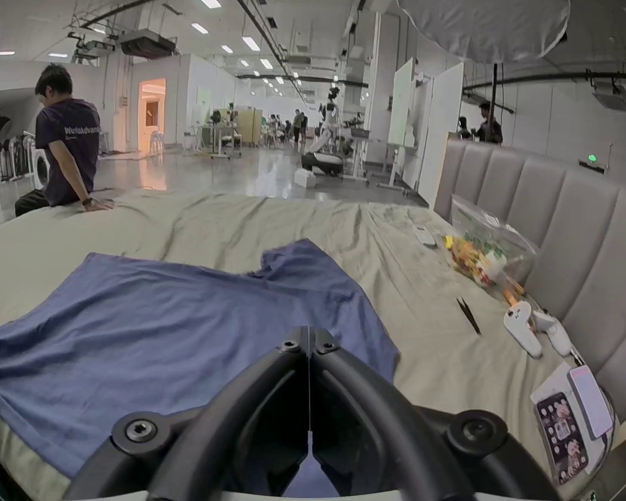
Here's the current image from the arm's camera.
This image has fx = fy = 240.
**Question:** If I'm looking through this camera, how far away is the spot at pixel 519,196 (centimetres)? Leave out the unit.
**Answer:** 51.0

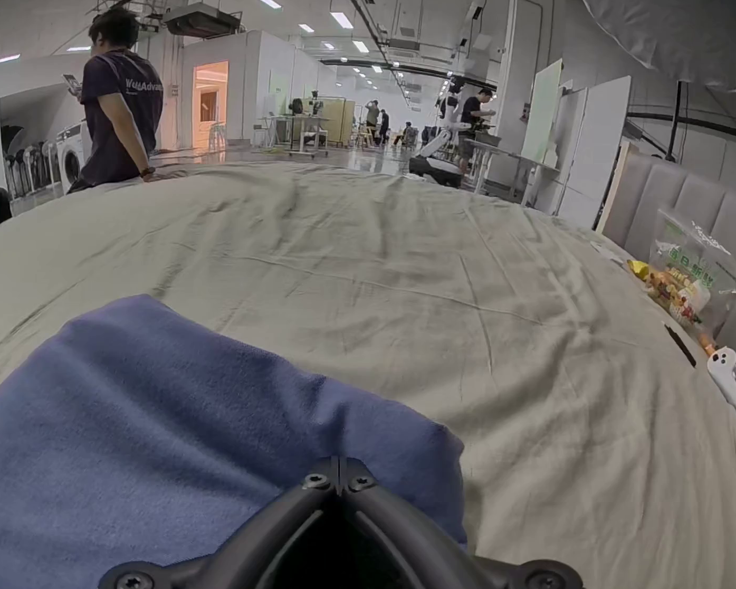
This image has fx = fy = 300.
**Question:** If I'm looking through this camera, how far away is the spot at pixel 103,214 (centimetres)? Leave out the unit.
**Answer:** 40.6

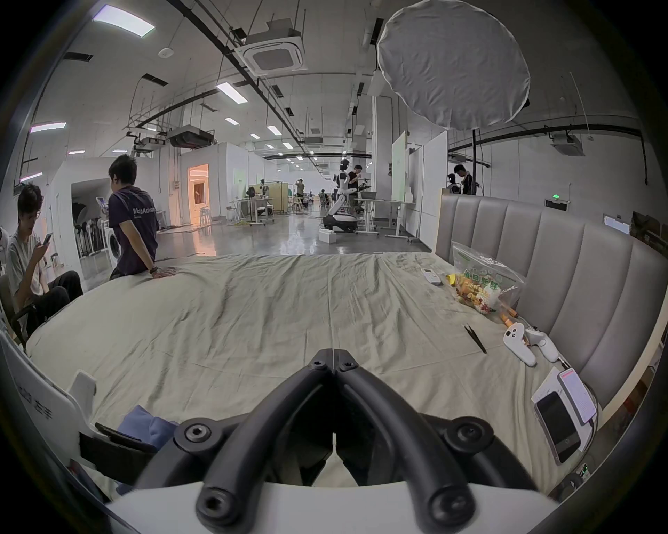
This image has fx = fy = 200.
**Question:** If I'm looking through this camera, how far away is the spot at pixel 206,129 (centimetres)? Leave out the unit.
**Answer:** 493.1

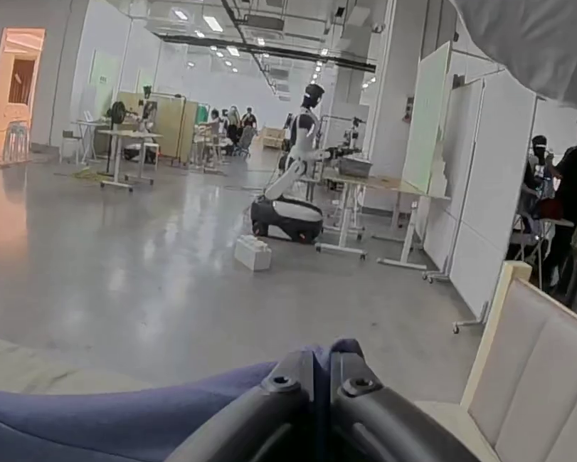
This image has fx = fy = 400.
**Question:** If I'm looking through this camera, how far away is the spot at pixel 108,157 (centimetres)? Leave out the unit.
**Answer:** 582.6

